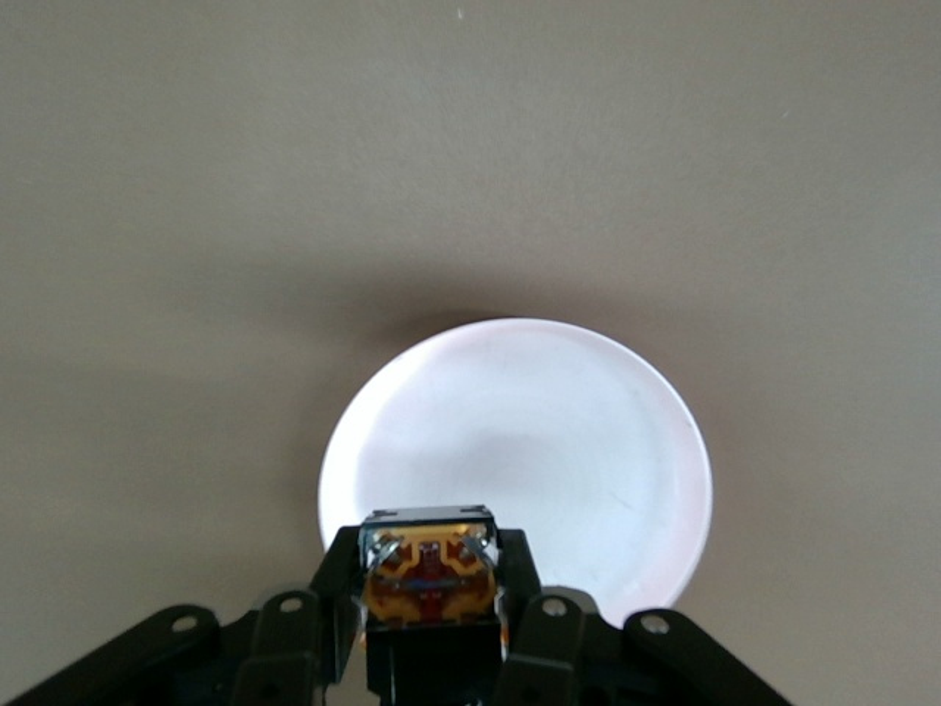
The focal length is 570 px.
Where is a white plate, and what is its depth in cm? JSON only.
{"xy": [537, 419], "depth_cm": 27.6}
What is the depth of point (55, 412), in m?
0.279
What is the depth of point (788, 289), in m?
0.267
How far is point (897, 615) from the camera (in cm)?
30.9
